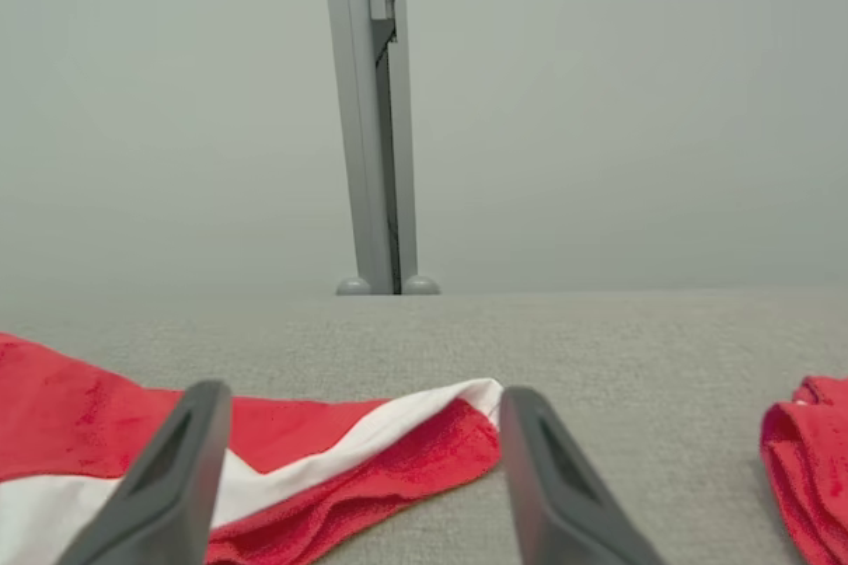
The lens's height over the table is seventeen centimetres.
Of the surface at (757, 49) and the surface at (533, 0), the surface at (757, 49) is lower.
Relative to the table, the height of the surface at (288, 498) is two centimetres.
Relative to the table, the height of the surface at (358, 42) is ten centimetres.
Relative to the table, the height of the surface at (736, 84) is five centimetres.
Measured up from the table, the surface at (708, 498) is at zero centimetres.
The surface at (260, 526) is two centimetres above the table.
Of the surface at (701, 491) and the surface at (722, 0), the surface at (722, 0) is higher.
